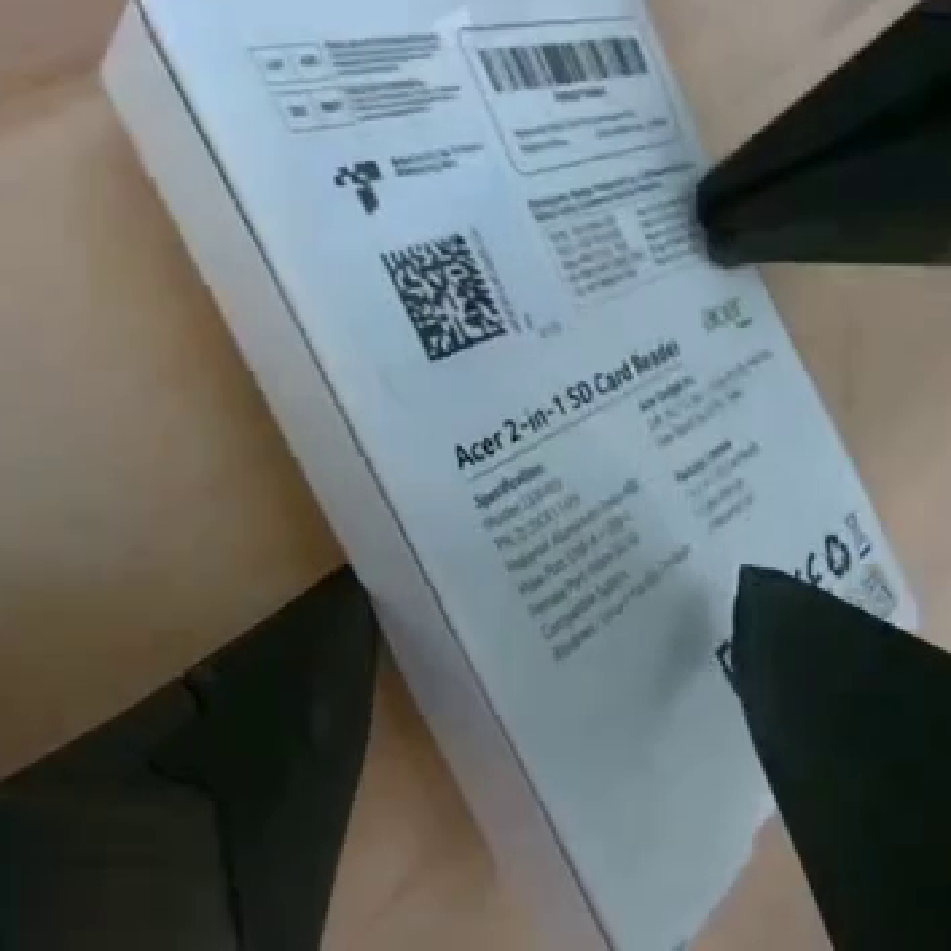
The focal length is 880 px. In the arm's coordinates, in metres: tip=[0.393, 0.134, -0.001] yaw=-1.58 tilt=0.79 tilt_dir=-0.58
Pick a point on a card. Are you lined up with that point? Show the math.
Card: at (549, 417)
Where the gripper would land if lowered vertically: (574, 610)
Offset right in the image ≈ -0.006 m
Offset up in the image ≈ 0.023 m
Image right, in the arm's axes = (cos(yaw), sin(yaw)) = (cos(-1.58), sin(-1.58)) = (-0.009, -1.000)
Image up, in the arm's axes = (-sin(yaw), cos(yaw)) = (1.000, -0.009)
Move = offset right × image right + offset up × image up = -0.006 × (-0.009, -1.000) + 0.023 × (1.000, -0.009) = (0.023, 0.006) m
Goal = tip + move = (0.393, 0.134) + (0.023, 0.006) = (0.416, 0.140) m
Distance to move = √(0.023² + 0.006²) = 0.024 m
Lined up (within 0.02 m)? 0.024 ≥ 0.02, so no
